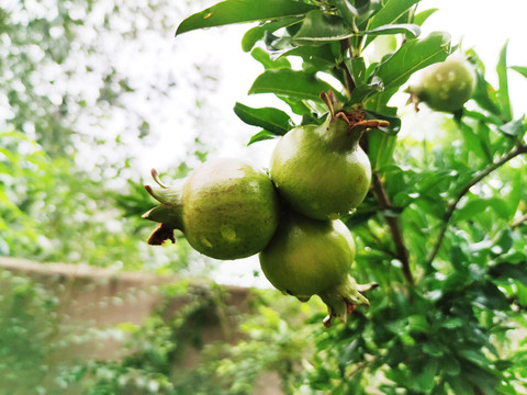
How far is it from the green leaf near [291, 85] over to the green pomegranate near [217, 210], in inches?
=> approximately 3.1in
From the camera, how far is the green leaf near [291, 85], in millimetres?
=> approximately 290mm
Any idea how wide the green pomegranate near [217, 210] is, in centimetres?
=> approximately 4.6cm
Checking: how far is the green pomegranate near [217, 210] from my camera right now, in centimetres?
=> approximately 25.8cm
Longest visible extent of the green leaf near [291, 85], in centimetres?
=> approximately 4.6cm
